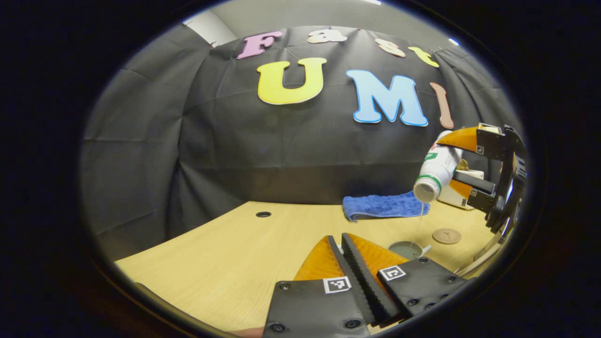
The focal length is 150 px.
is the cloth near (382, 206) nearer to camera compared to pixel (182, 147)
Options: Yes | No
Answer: Yes
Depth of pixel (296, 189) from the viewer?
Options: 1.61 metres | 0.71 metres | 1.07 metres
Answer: 0.71 metres
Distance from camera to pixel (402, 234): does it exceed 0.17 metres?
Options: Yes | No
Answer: Yes
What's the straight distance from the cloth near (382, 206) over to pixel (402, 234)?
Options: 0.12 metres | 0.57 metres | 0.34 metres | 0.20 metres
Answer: 0.20 metres
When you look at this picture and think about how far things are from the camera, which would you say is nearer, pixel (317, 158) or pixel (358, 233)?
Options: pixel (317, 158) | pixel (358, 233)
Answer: pixel (358, 233)
